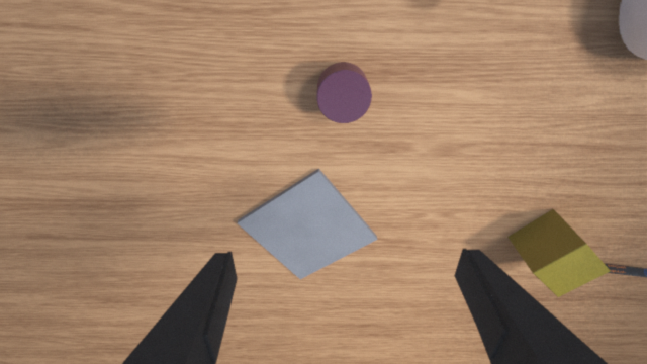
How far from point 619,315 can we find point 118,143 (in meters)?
0.526

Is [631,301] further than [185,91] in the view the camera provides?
Yes

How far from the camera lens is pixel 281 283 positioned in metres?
0.339

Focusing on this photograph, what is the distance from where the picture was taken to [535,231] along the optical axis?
288 mm

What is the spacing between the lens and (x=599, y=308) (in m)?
0.364

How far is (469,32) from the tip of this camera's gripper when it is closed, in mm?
176

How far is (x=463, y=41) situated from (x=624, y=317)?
377 mm

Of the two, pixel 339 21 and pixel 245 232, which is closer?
pixel 339 21

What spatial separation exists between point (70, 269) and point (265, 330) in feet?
0.679

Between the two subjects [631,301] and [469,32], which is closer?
[469,32]

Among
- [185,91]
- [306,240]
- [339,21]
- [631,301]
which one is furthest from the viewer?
[631,301]

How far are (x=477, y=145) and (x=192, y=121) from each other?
8.43 inches

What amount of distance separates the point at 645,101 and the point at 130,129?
14.64 inches

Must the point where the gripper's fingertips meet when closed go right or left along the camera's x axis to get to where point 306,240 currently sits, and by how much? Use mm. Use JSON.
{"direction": "left", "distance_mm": 24}

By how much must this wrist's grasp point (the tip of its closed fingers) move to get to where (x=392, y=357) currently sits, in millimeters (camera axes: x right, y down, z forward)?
(77, 187, 293)

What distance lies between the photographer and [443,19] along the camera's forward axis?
20.8 centimetres

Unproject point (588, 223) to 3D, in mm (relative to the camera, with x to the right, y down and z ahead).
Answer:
(237, 37, 299)

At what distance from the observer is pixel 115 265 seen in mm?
323

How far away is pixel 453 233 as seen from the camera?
0.304 metres

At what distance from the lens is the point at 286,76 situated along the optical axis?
0.744ft

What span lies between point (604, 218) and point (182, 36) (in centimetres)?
36.9

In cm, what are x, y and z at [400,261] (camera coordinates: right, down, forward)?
(7.5, 7.6, 32.3)

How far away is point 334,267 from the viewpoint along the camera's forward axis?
0.327 metres

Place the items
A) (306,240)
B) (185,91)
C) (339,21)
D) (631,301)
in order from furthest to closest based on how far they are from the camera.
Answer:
(631,301), (306,240), (185,91), (339,21)

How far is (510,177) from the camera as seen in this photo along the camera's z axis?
272mm

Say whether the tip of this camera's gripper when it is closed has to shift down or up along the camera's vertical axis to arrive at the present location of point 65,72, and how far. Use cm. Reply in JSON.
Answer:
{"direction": "up", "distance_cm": 10.3}

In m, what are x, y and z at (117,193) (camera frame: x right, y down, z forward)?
(-0.171, 0.010, 0.278)
